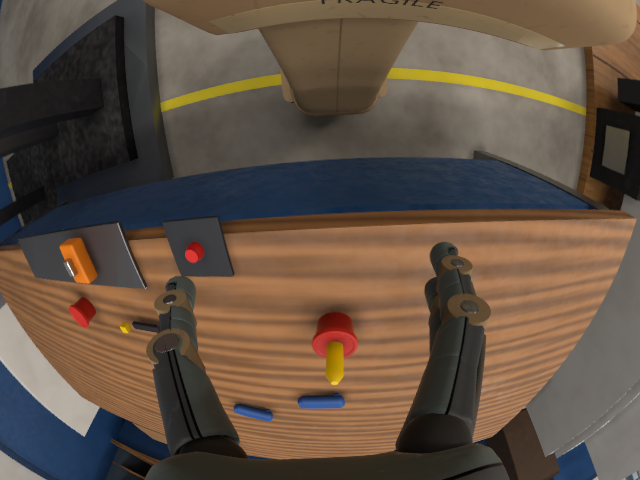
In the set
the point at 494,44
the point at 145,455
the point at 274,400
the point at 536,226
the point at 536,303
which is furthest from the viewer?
the point at 145,455

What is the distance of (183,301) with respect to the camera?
0.305 feet

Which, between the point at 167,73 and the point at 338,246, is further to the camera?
the point at 167,73

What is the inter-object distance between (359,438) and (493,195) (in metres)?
0.862

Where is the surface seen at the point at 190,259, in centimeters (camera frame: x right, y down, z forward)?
(-19.0, 2.9, 34.7)

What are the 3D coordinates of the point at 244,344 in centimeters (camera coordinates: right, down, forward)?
(-14.9, 20.7, 46.9)

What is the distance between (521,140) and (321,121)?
1.041 metres

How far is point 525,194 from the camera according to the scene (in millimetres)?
486

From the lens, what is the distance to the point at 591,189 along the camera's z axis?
38.04 inches

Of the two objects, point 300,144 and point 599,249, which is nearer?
point 599,249

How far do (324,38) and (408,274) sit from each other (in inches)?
13.59

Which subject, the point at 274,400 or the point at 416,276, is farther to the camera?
the point at 274,400

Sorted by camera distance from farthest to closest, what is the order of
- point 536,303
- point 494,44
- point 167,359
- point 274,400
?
point 494,44, point 274,400, point 536,303, point 167,359

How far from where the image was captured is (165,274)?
39.8cm

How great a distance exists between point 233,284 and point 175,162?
1.066 metres

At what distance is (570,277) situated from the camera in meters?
0.367

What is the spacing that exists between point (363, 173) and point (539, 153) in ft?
3.829

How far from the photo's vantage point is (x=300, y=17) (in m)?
0.122

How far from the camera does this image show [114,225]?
34.5cm

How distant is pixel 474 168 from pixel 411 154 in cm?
41.0

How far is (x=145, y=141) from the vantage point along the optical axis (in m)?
1.011

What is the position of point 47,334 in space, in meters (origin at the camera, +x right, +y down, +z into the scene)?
(-1.235, 0.428, 0.642)

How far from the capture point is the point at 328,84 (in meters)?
0.488
